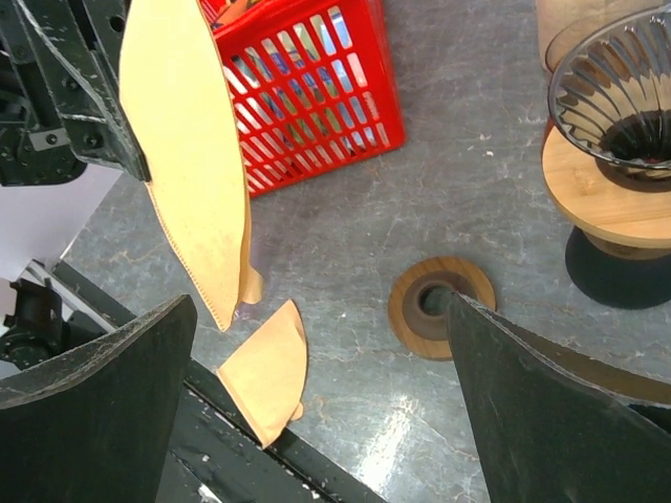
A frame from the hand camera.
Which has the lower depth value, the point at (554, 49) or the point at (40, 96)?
The point at (40, 96).

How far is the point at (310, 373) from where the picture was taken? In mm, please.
Roughly 455 millimeters.

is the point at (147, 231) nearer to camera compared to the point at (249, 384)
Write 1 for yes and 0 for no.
0

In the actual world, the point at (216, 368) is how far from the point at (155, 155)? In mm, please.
Roughly 364 millimeters.

